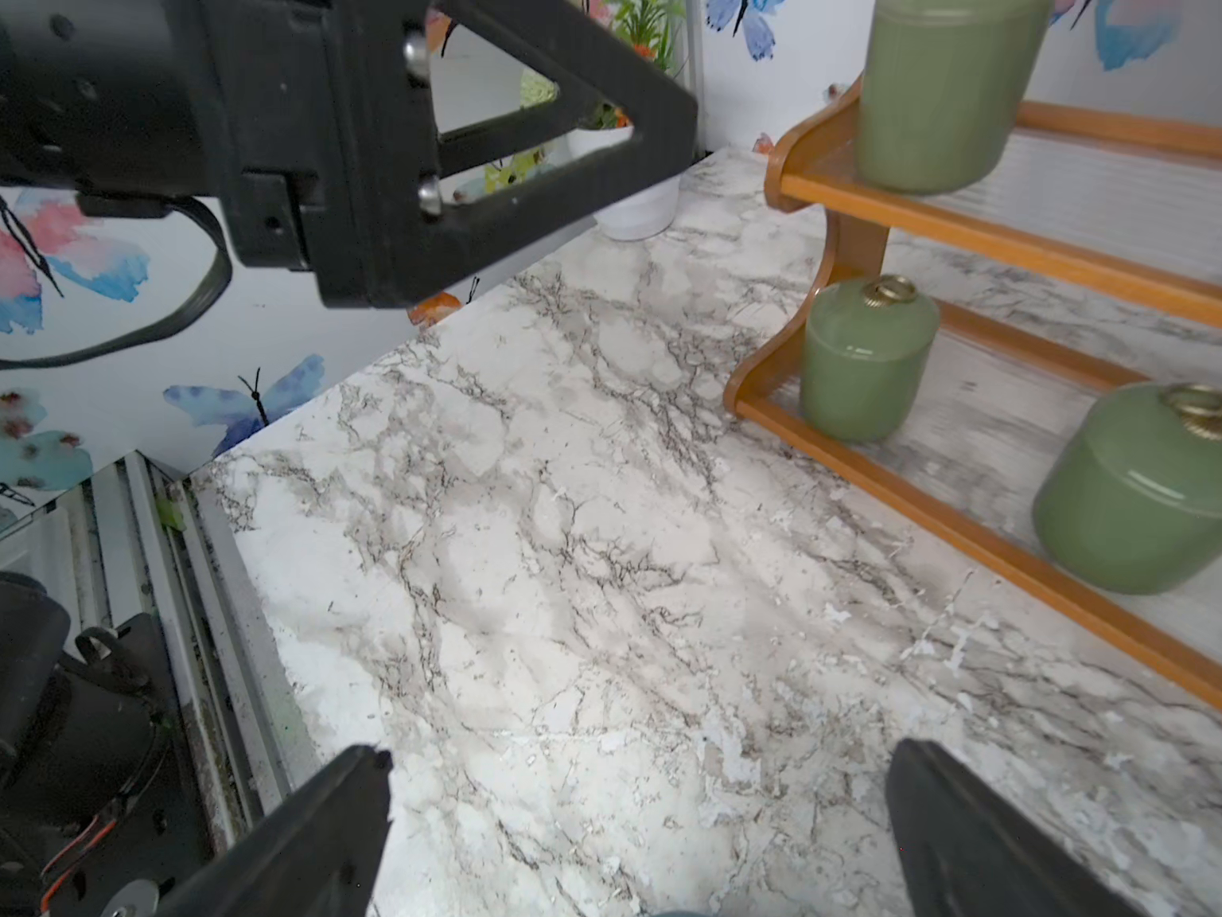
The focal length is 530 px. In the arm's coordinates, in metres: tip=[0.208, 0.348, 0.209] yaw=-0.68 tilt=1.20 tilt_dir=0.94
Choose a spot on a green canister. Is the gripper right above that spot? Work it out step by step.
Green canister: at (1171, 471)
Going straight down, the gripper lands at: (701, 908)
Offset right in the image: about 0.217 m
Offset up in the image: about 0.129 m
Image right, in the arm's axes = (cos(yaw), sin(yaw)) = (cos(-0.68), sin(-0.68)) = (0.778, -0.629)
Image up, in the arm's axes = (-sin(yaw), cos(yaw)) = (0.629, 0.778)
Move = offset right * image right + offset up * image up = 0.217 * (0.778, -0.629) + 0.129 * (0.629, 0.778) = (0.250, -0.036) m
New position = tip + move = (0.208, 0.348) + (0.250, -0.036) = (0.458, 0.312) m
Length of the move = sqrt(0.250^2 + (-0.036)^2) = 0.253 m
Lined up (within 0.02 m)? 0.253 >= 0.02, so no
